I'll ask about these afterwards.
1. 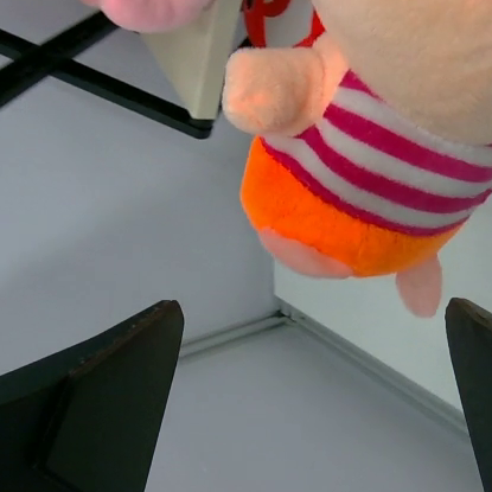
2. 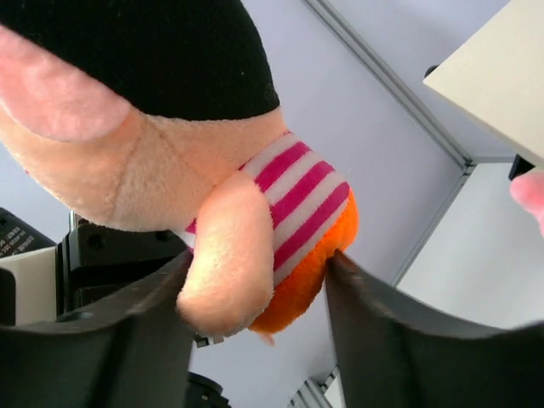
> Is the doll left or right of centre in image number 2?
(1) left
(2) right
1
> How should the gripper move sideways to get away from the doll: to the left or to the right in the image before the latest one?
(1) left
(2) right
1
